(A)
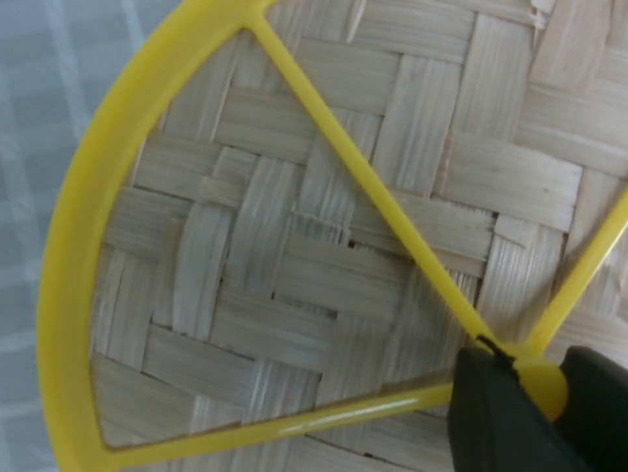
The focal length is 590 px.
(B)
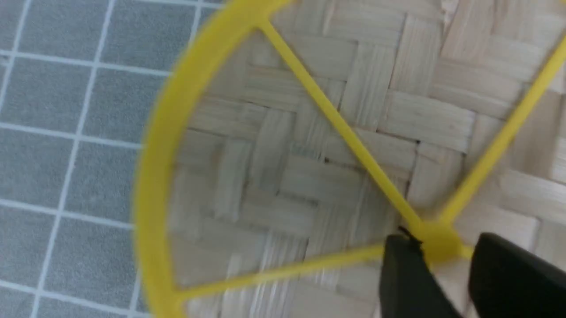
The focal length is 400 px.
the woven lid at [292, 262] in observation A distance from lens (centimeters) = 13.4
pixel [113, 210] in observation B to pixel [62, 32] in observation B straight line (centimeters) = 10.1
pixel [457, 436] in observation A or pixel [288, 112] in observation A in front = pixel [457, 436] in observation A
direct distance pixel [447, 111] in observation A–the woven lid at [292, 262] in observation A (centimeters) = 4.9
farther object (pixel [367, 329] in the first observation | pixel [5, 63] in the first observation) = pixel [5, 63] in the first observation
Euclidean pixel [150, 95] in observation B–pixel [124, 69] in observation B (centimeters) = 2.1
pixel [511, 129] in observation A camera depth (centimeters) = 13.5
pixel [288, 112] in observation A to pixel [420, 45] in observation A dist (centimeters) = 3.4
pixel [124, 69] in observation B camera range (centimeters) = 20.7
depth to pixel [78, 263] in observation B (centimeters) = 19.4
